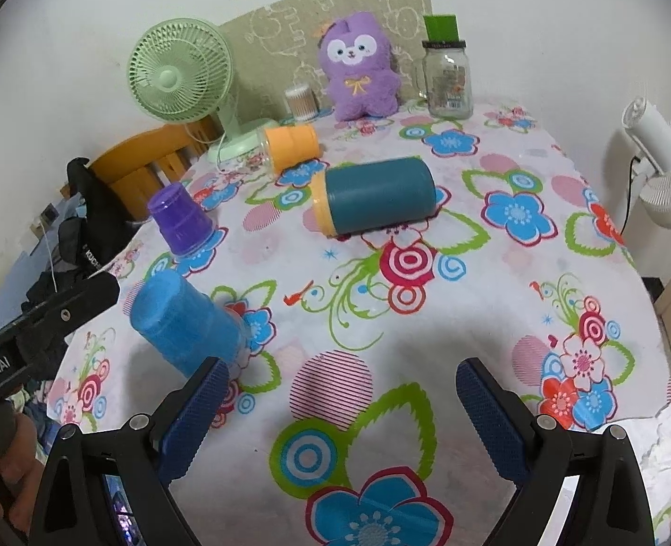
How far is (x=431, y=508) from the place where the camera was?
0.118 meters

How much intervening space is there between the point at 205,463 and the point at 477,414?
0.622 feet

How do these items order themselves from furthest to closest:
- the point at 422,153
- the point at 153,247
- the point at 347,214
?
the point at 153,247 > the point at 422,153 > the point at 347,214

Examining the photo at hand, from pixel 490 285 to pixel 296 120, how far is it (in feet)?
1.795

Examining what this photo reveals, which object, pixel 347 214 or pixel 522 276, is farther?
pixel 347 214

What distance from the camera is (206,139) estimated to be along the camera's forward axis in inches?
24.91

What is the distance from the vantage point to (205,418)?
8.6cm

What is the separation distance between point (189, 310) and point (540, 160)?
424mm

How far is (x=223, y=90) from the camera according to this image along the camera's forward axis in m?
0.417

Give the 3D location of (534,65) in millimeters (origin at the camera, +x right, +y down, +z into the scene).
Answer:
(408, -436, 378)

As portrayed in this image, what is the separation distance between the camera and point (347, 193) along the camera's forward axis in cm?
24.5

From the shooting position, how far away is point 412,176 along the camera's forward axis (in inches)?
9.46

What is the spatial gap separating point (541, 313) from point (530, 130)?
0.355m

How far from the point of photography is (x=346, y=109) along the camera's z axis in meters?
0.476

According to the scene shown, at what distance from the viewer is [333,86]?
45.8cm

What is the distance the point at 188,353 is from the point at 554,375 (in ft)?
0.823

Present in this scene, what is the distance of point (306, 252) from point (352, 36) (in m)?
0.431

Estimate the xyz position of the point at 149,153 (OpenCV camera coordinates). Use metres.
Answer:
(-0.559, -0.359, 0.689)

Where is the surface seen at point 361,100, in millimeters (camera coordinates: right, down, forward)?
(45, -309, 454)

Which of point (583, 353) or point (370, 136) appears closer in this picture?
point (583, 353)

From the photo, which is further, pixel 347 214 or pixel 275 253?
pixel 275 253

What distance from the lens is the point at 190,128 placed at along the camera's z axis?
609 mm

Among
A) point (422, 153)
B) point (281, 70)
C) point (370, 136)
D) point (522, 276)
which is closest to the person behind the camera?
point (522, 276)
